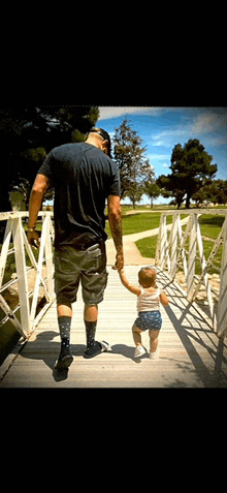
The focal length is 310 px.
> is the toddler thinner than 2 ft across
yep
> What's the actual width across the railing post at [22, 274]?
0.2 ft
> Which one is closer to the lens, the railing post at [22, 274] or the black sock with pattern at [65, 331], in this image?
the black sock with pattern
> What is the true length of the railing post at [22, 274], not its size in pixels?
3.2 ft
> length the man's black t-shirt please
2.2 ft
